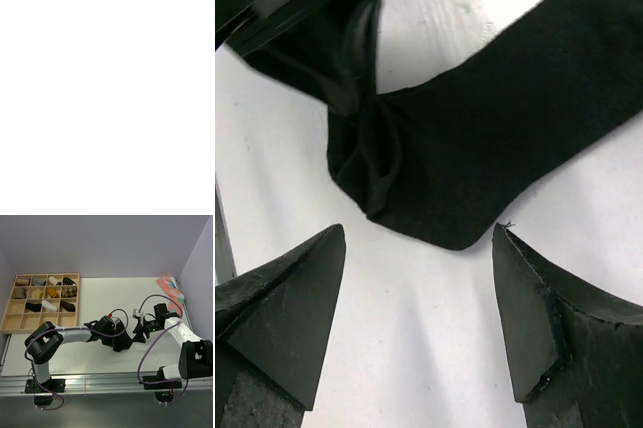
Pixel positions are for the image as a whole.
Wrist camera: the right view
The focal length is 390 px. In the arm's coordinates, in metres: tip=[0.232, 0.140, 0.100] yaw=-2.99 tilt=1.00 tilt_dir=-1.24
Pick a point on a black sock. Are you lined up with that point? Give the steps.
Black sock: at (522, 111)
Going straight down, the gripper lands at: (461, 232)
Gap right in the picture ~ 0.037 m
Gap up in the picture ~ 0.070 m
Picture right, in the arm's axes = (cos(yaw), sin(yaw)) = (cos(-2.99), sin(-2.99)) = (-0.989, -0.151)
Picture up, in the arm's axes = (-sin(yaw), cos(yaw)) = (0.151, -0.989)
Move = gap right * picture right + gap up * picture up = 0.037 * (-0.989, -0.151) + 0.070 * (0.151, -0.989) = (-0.026, -0.075) m
Target = tip + move = (0.232, 0.140) + (-0.026, -0.075) = (0.206, 0.065) m
Length of the move = sqrt((-0.026)**2 + (-0.075)**2) = 0.079 m
Lined up (within 0.02 m)? 0.079 >= 0.02, so no
